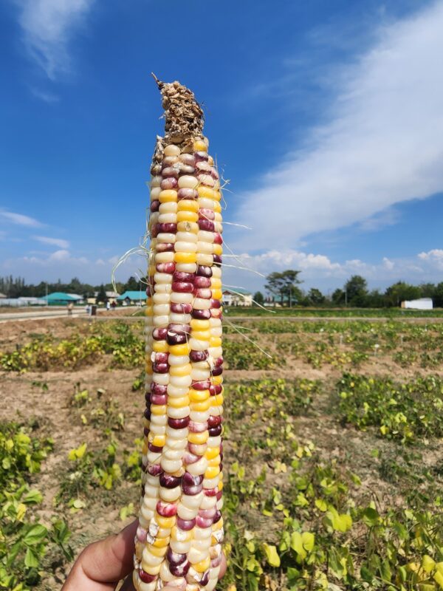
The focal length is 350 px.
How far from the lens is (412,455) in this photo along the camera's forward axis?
17.1 ft

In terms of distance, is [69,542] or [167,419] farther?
[69,542]

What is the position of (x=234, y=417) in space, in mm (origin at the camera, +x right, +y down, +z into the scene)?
(242, 2278, 6656)

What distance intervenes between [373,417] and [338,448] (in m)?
1.21

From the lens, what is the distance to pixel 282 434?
584 cm

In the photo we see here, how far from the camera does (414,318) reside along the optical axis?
41656mm

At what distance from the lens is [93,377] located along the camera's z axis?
32.5 ft

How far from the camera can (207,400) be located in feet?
5.34

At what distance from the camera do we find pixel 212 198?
1682 mm

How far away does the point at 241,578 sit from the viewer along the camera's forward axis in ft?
9.43

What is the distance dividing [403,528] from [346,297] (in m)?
80.9

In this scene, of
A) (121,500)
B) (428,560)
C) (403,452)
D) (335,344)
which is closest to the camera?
(428,560)

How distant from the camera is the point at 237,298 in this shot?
7.33 ft

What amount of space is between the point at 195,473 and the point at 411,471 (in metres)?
4.44

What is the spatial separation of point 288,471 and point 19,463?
3.53 m

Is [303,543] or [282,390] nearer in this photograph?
[303,543]

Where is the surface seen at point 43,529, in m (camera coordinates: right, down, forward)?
(-1.38, 1.81, 2.75)

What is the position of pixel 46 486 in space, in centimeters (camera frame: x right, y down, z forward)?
(-219, 238, 443)

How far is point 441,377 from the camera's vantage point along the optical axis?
10672 mm

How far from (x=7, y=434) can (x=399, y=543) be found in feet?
16.9

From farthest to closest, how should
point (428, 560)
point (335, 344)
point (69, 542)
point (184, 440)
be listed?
1. point (335, 344)
2. point (69, 542)
3. point (428, 560)
4. point (184, 440)

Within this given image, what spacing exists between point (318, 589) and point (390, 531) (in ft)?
3.48
